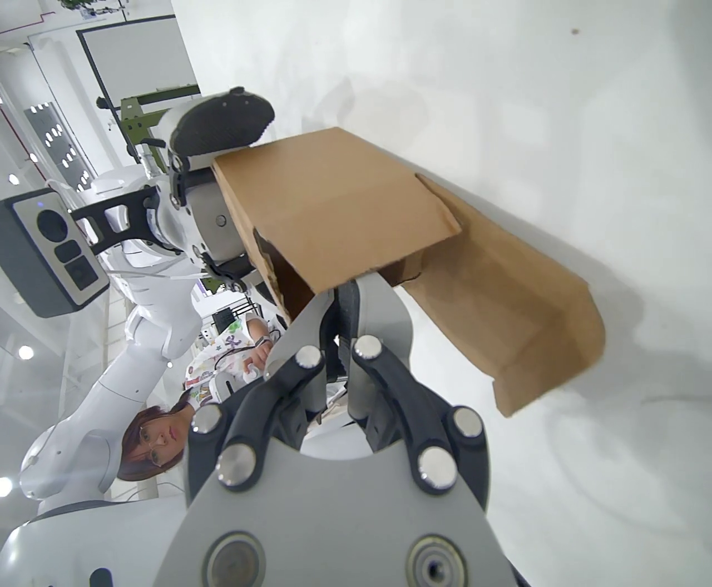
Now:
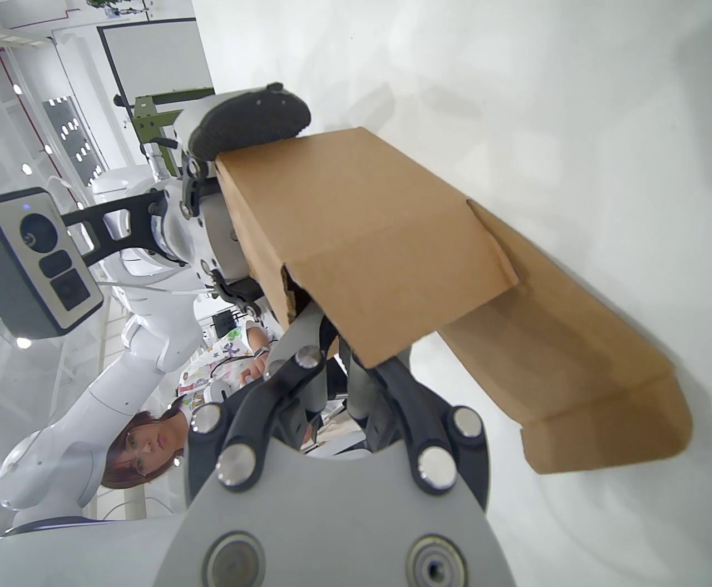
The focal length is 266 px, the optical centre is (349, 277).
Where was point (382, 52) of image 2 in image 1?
[341, 52]
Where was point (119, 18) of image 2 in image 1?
[96, 18]
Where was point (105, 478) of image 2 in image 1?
[123, 467]
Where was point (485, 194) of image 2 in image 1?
[427, 166]
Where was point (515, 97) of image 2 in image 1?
[438, 86]
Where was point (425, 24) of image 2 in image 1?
[370, 29]
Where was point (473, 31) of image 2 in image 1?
[404, 35]
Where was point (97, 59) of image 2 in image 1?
[76, 62]
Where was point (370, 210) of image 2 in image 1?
[335, 185]
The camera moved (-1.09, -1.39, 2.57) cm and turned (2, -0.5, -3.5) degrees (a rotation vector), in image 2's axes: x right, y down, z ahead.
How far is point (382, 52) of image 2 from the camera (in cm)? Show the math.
Same point in image 1: (341, 52)
Lens distortion: too large to triangulate
Estimated depth ≈ 11.6 cm
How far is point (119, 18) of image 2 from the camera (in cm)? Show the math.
Same point in image 1: (96, 18)
Lens distortion: too large to triangulate
Estimated depth ≈ 369.2 cm
